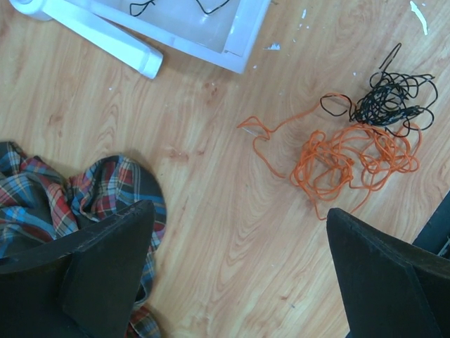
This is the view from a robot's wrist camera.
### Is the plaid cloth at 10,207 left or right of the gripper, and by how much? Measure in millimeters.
Should be 285 millimeters left.

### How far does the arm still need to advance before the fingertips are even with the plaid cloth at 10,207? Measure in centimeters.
Roughly 11.7 centimeters.

